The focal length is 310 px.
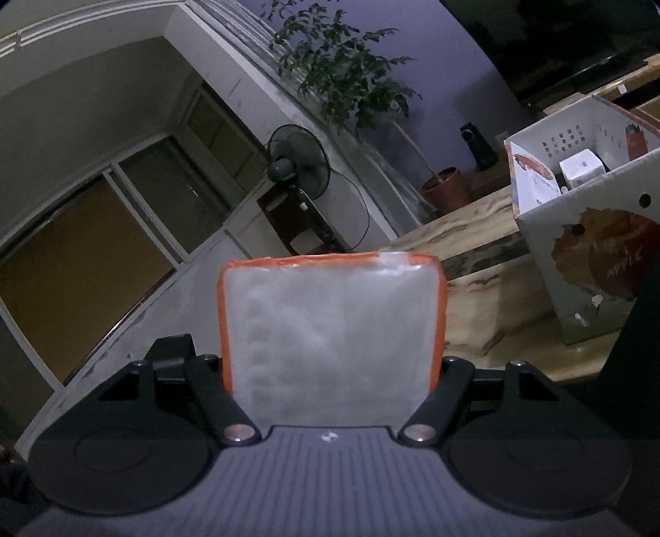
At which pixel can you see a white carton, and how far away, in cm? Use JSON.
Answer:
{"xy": [582, 167], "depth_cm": 36.1}

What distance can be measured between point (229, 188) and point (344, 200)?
187.8 centimetres

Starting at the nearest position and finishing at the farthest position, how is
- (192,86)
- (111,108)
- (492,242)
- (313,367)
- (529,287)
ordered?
(313,367), (529,287), (492,242), (111,108), (192,86)

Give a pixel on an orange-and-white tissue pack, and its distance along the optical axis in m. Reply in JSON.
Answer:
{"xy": [334, 326], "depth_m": 0.085}

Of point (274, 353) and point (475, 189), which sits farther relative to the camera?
point (475, 189)

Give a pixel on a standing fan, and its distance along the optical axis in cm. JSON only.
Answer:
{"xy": [299, 165], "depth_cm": 163.9}

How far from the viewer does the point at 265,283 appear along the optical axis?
8.7cm

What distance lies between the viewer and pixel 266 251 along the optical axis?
2.744 metres

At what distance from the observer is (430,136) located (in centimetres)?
172.3

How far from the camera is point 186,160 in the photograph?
3.034 metres

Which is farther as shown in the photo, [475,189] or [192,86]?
[192,86]

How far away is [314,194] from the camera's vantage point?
5.549 ft

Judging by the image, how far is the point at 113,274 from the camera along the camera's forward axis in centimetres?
233.3

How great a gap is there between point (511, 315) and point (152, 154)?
3.558 m

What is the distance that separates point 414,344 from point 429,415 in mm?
23

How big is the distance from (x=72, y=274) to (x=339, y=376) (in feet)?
10.267

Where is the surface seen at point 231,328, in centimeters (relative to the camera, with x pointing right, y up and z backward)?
(-3.0, -1.7, -8.7)

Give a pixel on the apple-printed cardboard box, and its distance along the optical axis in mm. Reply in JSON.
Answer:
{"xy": [586, 248], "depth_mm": 247}

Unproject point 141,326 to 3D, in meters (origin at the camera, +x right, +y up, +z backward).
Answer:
(-1.652, -0.485, -2.272)

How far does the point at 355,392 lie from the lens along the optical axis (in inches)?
3.27

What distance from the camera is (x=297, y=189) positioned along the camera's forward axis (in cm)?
164.8
